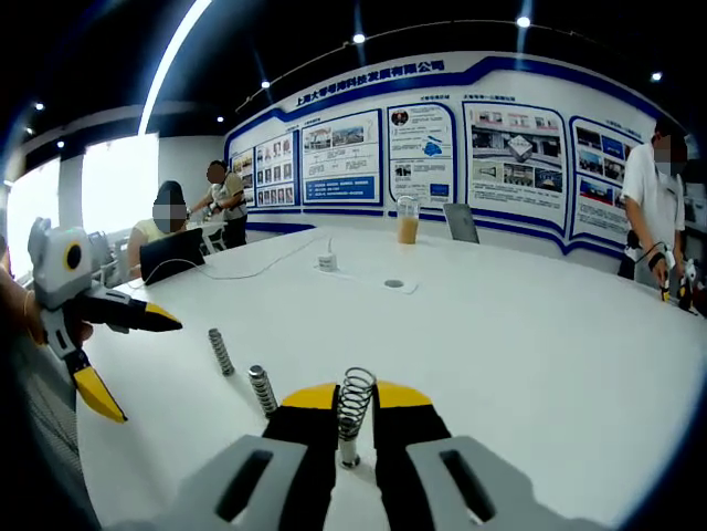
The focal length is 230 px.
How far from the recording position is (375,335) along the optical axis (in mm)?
301

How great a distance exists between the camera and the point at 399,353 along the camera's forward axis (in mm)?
264

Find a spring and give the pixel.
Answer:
[354, 401]

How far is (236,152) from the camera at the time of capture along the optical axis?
356.8cm

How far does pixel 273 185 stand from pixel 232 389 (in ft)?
11.634

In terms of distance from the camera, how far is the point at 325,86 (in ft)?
7.195

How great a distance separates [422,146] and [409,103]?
49.1 cm

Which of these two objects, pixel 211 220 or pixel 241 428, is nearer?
pixel 241 428

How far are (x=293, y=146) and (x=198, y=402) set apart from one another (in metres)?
3.271

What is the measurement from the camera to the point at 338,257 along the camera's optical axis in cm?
66.7

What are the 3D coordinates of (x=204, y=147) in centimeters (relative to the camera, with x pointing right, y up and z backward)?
(-313.6, 258.4, -349.1)

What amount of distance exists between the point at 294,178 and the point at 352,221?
1118 millimetres

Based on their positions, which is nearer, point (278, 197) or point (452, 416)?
point (452, 416)

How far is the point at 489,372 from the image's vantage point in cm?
21.7

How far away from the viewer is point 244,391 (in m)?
0.196

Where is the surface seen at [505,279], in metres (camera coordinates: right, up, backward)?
(0.367, -0.014, -0.493)

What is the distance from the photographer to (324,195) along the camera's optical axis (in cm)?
273.0
